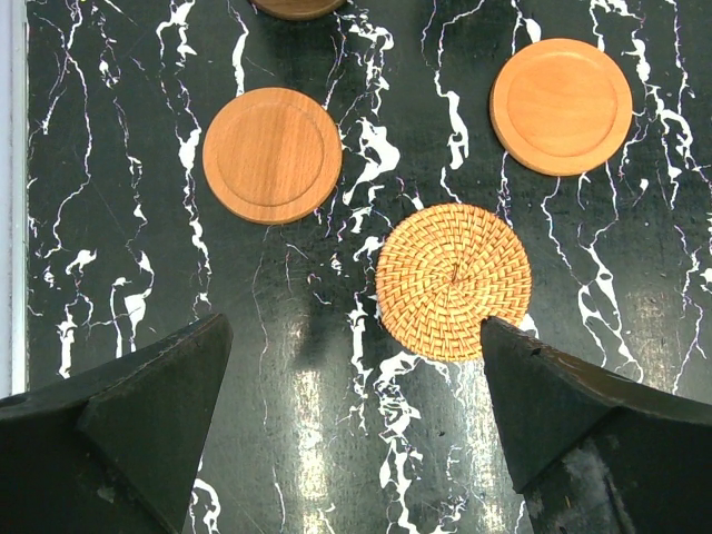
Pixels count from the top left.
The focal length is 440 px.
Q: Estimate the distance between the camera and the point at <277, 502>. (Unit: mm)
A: 271
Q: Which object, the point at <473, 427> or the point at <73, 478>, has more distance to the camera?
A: point at <473, 427>
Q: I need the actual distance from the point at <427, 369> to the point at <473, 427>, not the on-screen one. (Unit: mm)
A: 46
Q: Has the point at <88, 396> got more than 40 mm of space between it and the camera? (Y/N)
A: Y
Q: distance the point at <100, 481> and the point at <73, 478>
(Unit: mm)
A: 8
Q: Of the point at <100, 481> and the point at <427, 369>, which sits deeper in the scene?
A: point at <427, 369>
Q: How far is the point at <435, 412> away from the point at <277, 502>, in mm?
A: 114
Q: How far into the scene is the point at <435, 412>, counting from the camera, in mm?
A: 272
